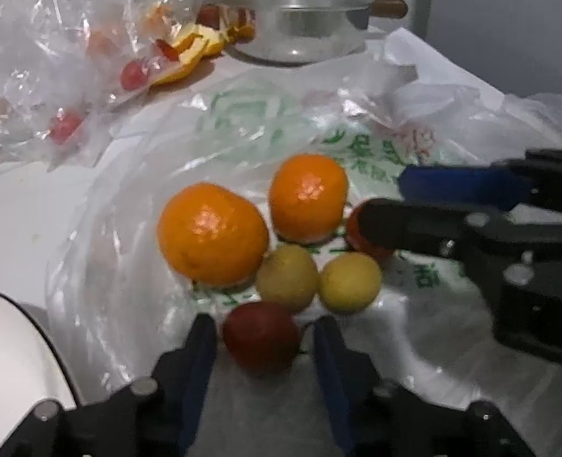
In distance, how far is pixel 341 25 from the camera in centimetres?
26.7

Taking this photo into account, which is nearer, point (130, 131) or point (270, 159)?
point (270, 159)

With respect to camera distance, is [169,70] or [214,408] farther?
[169,70]

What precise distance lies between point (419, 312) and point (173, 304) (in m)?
0.10

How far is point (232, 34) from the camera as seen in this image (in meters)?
0.28

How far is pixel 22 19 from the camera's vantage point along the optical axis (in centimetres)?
15.5

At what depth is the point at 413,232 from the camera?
101 millimetres

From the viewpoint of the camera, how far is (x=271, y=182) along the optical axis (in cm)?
15.5

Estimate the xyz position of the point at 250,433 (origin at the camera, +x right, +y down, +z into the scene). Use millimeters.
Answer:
(-10, 72, 102)

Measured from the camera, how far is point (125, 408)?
0.207 ft

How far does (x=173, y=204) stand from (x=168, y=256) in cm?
2.0

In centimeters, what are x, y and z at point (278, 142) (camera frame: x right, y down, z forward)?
(-0.1, -4.0, 15.2)

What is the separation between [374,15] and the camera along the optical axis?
31.9 centimetres

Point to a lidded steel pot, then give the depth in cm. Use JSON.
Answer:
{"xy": [297, 19], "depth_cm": 25.3}

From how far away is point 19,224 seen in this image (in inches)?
6.68

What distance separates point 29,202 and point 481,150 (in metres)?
0.31

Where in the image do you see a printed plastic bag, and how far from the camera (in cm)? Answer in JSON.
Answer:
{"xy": [309, 441], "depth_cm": 10.0}

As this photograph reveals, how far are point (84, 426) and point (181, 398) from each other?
0.087 feet

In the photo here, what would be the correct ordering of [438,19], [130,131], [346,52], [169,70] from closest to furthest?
[130,131]
[169,70]
[346,52]
[438,19]
